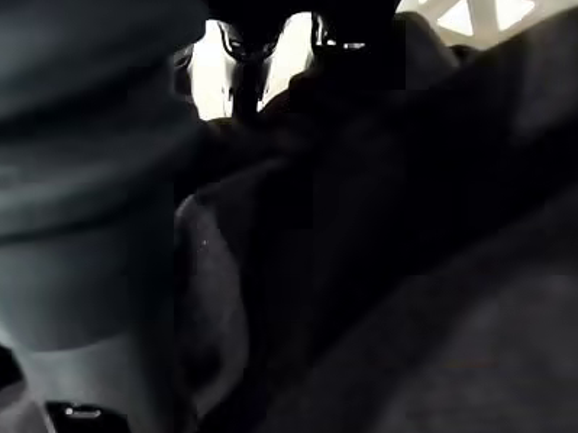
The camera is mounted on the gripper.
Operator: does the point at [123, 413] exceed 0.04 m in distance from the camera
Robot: yes
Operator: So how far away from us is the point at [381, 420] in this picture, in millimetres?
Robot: Somewhere near 72 mm.
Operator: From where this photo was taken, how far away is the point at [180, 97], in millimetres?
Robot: Close to 58 mm.
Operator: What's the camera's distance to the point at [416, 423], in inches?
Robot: 3 in or so.
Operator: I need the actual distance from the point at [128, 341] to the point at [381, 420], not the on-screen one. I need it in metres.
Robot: About 0.04 m, straight-line.
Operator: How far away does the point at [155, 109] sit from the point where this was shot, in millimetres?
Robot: Close to 52 mm.
